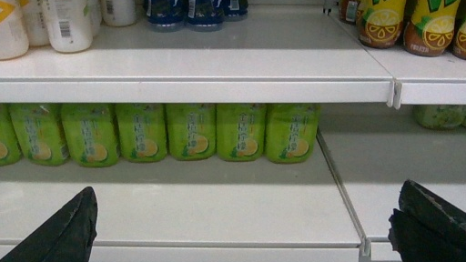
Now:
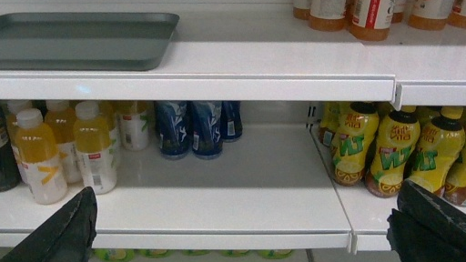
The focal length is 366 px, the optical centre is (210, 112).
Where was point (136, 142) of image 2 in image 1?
[120, 14]
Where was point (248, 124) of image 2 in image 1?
[254, 7]
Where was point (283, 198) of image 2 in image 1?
[301, 56]
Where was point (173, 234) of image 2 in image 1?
[160, 82]
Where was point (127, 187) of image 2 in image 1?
[106, 49]
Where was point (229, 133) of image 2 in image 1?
[232, 7]
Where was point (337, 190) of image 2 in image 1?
[368, 50]
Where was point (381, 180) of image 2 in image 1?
[427, 28]
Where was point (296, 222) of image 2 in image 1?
[320, 72]
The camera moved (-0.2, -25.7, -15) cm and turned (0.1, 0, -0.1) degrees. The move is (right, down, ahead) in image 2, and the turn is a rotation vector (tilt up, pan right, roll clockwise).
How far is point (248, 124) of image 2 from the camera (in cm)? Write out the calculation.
In image 1: (254, 7)
Lens distortion: small
Corrected for the turn = (254, 7) rotated by (-0.1, 0, 0.1) degrees = (254, 8)
Parallax in y = 8 - 124 = -116 px
Pixels from centre = 8 - 112 = -104 px
Depth = (focal length * move down - pixels from centre * move ahead) / parallax = (366 * (-25.7) - (-104) * (-15)) / (-116) = (-9406.2 - 1560) / (-116) = -10966.2 / (-116) = 94.5 cm
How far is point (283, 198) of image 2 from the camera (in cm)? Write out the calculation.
In image 1: (301, 56)
Lens distortion: small
Corrected for the turn = (301, 56) rotated by (-0.1, 0, 0.1) degrees = (301, 57)
Parallax in y = 57 - 198 = -141 px
Pixels from centre = 57 - 112 = -55 px
Depth = (focal length * move down - pixels from centre * move ahead) / parallax = (366 * (-25.7) - (-55) * (-15)) / (-141) = (-9406.2 - 825) / (-141) = -10231.2 / (-141) = 72.6 cm
